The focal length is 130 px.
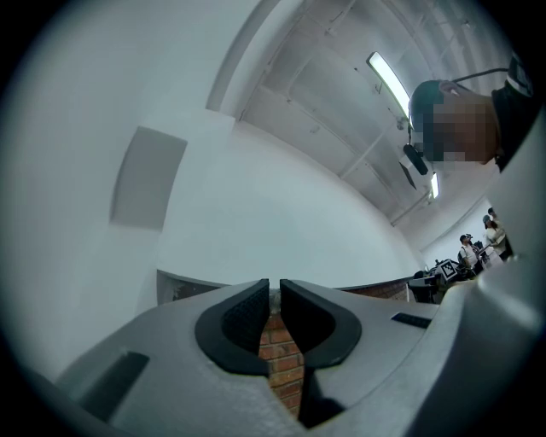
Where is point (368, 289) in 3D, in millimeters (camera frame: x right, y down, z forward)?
(758, 583, 802)

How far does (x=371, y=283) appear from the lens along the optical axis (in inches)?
24.96

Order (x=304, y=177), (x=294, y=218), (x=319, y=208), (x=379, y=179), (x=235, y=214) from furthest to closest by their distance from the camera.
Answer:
(x=379, y=179) > (x=304, y=177) > (x=319, y=208) > (x=294, y=218) > (x=235, y=214)

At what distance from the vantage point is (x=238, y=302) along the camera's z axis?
0.065 m

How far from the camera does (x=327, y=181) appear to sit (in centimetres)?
137.6

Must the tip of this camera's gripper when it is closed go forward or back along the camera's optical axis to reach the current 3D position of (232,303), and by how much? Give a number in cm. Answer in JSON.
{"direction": "back", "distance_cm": 4.7}

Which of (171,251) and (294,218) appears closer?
(171,251)

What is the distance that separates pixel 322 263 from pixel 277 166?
2.407 feet

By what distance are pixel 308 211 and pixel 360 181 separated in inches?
79.03

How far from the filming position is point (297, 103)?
1276mm

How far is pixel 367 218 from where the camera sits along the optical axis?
141.4 centimetres

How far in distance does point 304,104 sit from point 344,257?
6.082 ft

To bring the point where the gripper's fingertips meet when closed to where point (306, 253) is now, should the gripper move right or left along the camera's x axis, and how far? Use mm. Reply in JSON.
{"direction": "right", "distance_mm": 136}

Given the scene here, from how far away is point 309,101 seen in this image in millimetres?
1334

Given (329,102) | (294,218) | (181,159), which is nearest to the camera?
(181,159)

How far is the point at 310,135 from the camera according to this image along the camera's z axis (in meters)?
1.507

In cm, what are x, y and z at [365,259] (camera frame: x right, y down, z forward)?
(65.1, 30.4, 76.3)

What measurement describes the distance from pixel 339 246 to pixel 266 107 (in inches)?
64.78

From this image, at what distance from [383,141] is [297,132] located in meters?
1.566

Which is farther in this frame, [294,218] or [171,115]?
[294,218]

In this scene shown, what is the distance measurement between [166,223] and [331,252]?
68.1 centimetres

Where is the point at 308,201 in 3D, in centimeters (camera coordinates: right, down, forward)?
(23.4, -10.2, 82.1)

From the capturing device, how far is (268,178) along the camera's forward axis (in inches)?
29.02

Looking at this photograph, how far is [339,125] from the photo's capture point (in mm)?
1520

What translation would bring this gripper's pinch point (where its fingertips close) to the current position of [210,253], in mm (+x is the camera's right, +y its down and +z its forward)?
(-182, 52, 223)

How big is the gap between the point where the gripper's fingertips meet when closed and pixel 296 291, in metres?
0.029

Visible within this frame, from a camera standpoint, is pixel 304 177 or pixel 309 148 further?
pixel 309 148
